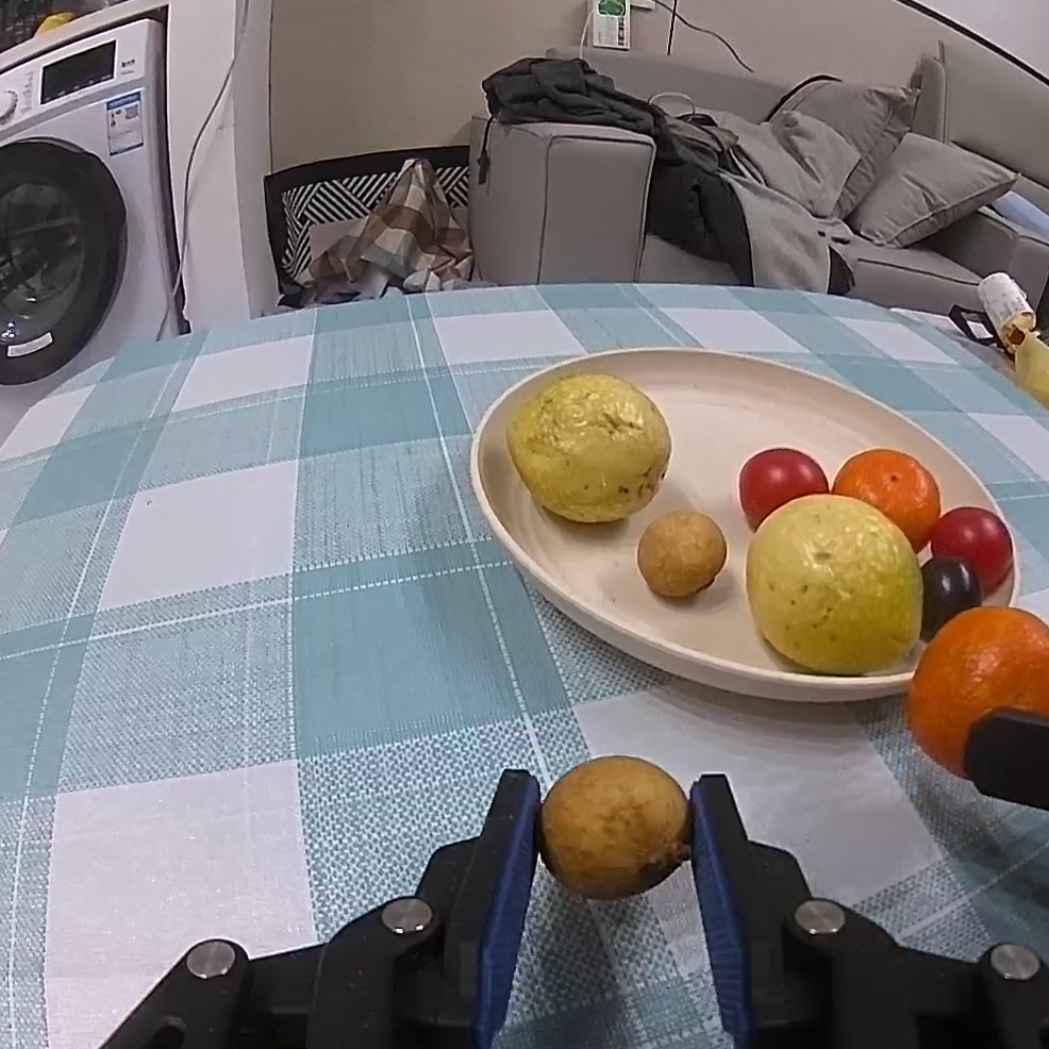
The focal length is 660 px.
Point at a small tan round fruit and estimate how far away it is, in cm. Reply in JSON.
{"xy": [682, 553], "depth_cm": 18.5}
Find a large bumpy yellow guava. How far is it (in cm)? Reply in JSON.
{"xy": [589, 447], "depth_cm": 18.9}
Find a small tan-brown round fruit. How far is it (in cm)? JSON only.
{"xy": [616, 828], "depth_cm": 10.7}
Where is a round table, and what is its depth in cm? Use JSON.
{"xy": [132, 636], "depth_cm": 16.9}
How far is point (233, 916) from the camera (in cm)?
11.9
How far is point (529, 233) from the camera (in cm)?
96.9
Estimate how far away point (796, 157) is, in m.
1.128
